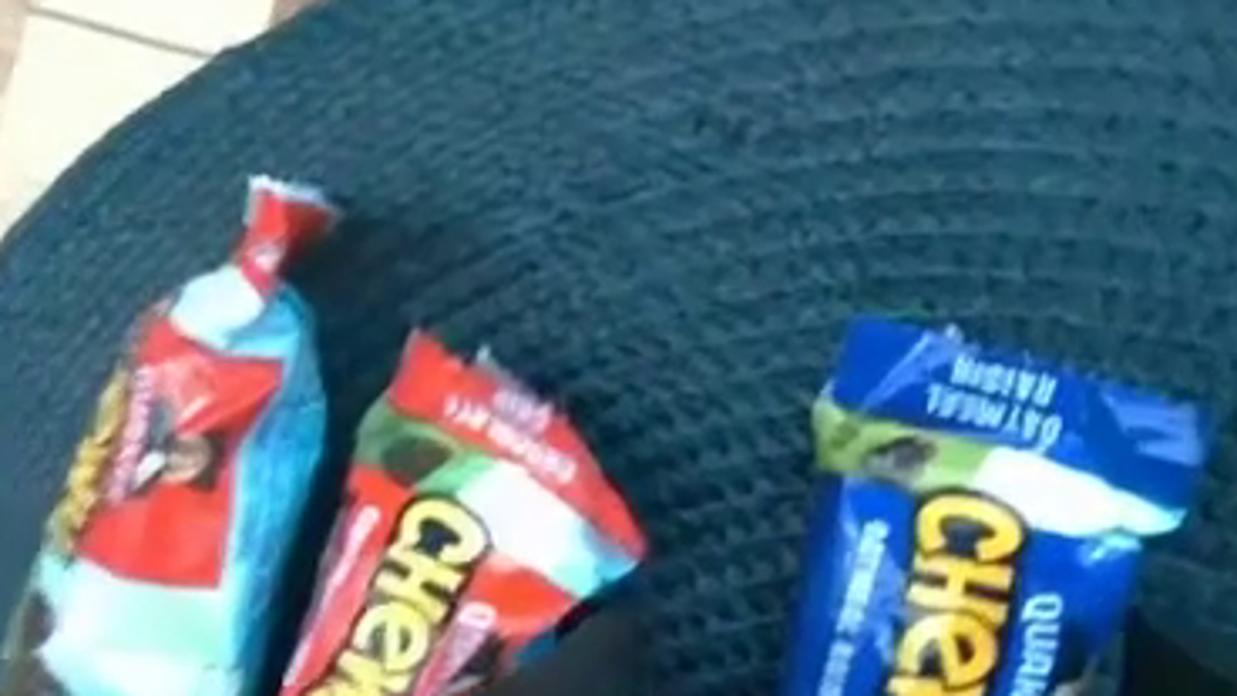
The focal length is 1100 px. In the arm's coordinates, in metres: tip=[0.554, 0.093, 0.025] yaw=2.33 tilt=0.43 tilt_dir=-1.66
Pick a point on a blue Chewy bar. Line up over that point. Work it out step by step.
Blue Chewy bar: at (952, 660)
Spot straight below the gripper: (899, 631)
Offset right in the picture ≈ 0.005 m
Offset up in the picture ≈ -0.003 m
Picture right, in the arm's axes = (cos(yaw), sin(yaw)) = (cos(2.33), sin(2.33)) = (-0.688, 0.725)
Picture up, in the arm's axes = (-sin(yaw), cos(yaw)) = (-0.725, -0.688)
Move = offset right × picture right + offset up × picture up = 0.005 × (-0.688, 0.725) + (-0.003) × (-0.725, -0.688) = (-0.001, 0.006) m
Goal = tip + move = (0.554, 0.093) + (-0.001, 0.006) = (0.553, 0.099) m
Length of the move = √((-0.001)² + 0.006²) = 0.006 m
Lined up before moving (within 0.02 m)? 0.006 < 0.02, so yes
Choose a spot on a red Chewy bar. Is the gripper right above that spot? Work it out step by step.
Red Chewy bar: at (415, 643)
Spot straight below the gripper: (899, 631)
Offset right in the picture ≈ -0.058 m
Offset up in the picture ≈ -0.006 m
Picture right, in the arm's axes = (cos(yaw), sin(yaw)) = (cos(2.33), sin(2.33)) = (-0.688, 0.725)
Picture up, in the arm's axes = (-sin(yaw), cos(yaw)) = (-0.725, -0.688)
Move = offset right × picture right + offset up × picture up = -0.058 × (-0.688, 0.725) + (-0.006) × (-0.725, -0.688) = (0.044, -0.038) m
Goal = tip + move = (0.554, 0.093) + (0.044, -0.038) = (0.598, 0.055) m
Length of the move = √(0.044² + (-0.038)²) = 0.058 m
Lined up (within 0.02 m)? 0.058 ≥ 0.02, so no
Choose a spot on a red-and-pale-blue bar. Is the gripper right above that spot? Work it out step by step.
Red-and-pale-blue bar: at (146, 573)
Spot straight below the gripper: (899, 631)
Offset right in the picture ≈ -0.096 m
Offset up in the picture ≈ 0.002 m
Picture right, in the arm's axes = (cos(yaw), sin(yaw)) = (cos(2.33), sin(2.33)) = (-0.688, 0.725)
Picture up, in the arm's axes = (-sin(yaw), cos(yaw)) = (-0.725, -0.688)
Move = offset right × picture right + offset up × picture up = -0.096 × (-0.688, 0.725) + 0.002 × (-0.725, -0.688) = (0.065, -0.071) m
Goal = tip + move = (0.554, 0.093) + (0.065, -0.071) = (0.619, 0.022) m
Length of the move = √(0.065² + (-0.071)²) = 0.096 m
Lined up (within 0.02 m)? 0.096 ≥ 0.02, so no
